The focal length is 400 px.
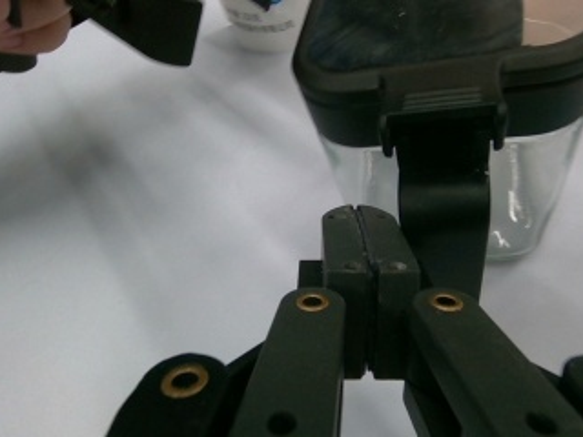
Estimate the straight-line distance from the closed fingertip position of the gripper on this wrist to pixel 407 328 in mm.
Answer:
42

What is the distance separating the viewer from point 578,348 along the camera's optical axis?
0.387 ft

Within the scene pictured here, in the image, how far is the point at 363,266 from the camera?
3.02 inches

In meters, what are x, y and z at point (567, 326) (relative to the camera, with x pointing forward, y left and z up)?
(0.122, -0.091, -0.036)

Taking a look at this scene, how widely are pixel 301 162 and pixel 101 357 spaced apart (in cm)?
12.8

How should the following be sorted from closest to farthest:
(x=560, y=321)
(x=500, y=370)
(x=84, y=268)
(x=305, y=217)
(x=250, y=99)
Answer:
(x=500, y=370) → (x=560, y=321) → (x=305, y=217) → (x=84, y=268) → (x=250, y=99)

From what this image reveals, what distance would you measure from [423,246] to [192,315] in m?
0.119

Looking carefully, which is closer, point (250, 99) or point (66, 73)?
point (250, 99)

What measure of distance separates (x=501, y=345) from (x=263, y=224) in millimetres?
141

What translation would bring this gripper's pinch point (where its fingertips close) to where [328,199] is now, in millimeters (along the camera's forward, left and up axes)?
(74, 0, 15)

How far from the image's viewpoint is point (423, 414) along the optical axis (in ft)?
0.212

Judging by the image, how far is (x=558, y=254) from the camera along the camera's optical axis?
13.5cm

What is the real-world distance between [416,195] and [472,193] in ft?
0.037

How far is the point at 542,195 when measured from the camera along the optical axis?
147mm

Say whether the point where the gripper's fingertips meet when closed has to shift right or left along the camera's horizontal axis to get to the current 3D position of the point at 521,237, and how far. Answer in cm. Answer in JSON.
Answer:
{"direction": "right", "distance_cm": 6.9}

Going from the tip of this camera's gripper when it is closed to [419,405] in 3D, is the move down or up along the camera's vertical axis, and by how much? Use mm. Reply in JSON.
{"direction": "down", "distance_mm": 26}

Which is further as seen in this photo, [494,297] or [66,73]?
[66,73]

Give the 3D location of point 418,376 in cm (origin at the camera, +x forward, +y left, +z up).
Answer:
(6.9, -2.3, -2.8)

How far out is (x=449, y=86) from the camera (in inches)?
3.52

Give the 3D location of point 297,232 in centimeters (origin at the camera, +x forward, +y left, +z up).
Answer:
(18.0, -0.3, -0.6)

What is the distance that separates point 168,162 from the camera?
239 mm

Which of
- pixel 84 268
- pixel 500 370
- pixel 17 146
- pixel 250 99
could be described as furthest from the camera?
pixel 17 146

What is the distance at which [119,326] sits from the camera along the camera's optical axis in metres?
0.185

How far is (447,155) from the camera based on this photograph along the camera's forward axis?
0.079m

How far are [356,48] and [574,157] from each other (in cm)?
11.2

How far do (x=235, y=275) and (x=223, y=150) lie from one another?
0.272ft

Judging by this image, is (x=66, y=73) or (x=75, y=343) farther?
(x=66, y=73)
